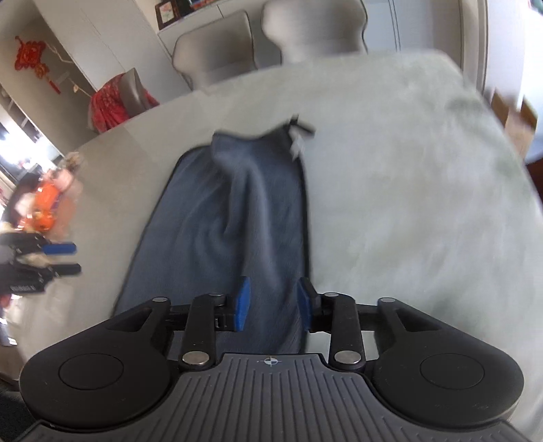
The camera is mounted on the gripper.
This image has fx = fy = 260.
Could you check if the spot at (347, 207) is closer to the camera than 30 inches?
Yes.
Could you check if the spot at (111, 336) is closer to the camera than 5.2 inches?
Yes.
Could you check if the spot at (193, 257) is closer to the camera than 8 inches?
No.
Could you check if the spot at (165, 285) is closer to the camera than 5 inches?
No.
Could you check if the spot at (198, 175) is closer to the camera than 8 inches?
No.
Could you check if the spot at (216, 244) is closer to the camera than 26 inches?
Yes.
